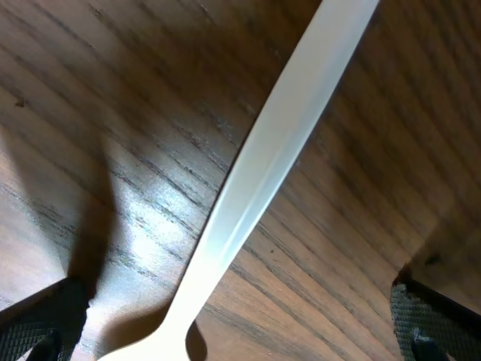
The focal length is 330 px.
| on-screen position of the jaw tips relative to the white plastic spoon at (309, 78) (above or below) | Below. |
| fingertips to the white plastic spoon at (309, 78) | 6 cm. |
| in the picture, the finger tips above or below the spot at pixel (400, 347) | Above. |
